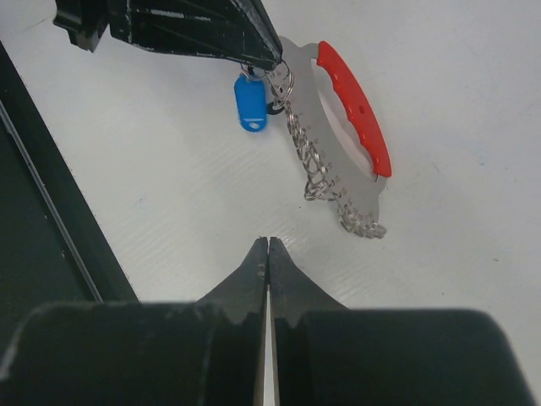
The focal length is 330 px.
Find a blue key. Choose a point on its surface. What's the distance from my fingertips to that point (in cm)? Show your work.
Where the fingertips would meet: at (268, 246), depth ≈ 14.9 cm
Blue key: at (250, 99), depth ≈ 23.6 cm
Forward = object depth − fingertip depth = 23.6 − 14.9 = 8.7 cm
Right of the fingertips ≈ -1.4 cm
Down from the fingertips ≈ -9.5 cm
Straight-line distance = √(forward² + right² + down²) = √(8.7² + (-1.4)² + (-9.5)²) = 13.0 cm
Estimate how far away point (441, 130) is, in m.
0.277
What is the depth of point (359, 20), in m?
0.302
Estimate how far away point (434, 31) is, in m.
0.293
